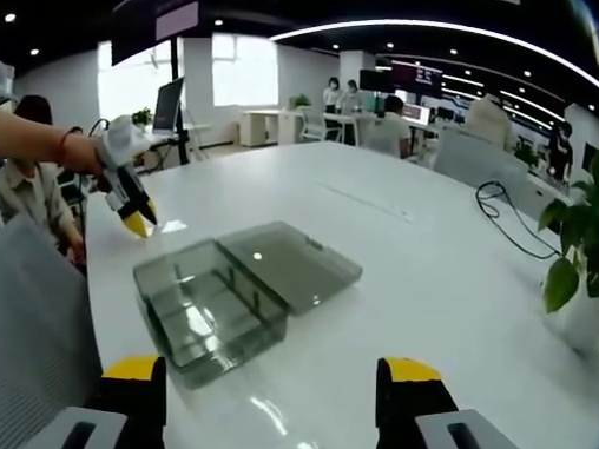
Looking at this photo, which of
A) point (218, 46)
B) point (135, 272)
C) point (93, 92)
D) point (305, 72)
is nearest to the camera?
point (135, 272)

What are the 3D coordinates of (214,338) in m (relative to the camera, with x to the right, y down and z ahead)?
(-0.086, 0.116, 0.226)

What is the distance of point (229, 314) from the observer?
259 mm

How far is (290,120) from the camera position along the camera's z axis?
376.3cm

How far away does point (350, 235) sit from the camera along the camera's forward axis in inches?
17.02

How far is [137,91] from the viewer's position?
3.413 metres

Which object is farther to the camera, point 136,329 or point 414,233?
point 414,233

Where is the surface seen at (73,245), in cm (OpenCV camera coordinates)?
(-79.7, 5.2, 61.9)

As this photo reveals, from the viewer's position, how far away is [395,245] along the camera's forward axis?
1.345 ft

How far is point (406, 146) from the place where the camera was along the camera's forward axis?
6.540 feet

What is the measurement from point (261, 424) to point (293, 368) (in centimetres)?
6.5

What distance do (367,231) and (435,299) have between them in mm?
188

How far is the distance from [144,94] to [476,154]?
4920 mm

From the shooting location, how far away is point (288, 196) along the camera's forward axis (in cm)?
57.7

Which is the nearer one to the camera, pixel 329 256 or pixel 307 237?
pixel 329 256

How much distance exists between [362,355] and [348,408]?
0.061 m

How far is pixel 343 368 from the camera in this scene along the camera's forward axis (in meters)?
0.208

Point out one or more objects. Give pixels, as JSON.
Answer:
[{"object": "grey mesh chair", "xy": [1, 351]}]
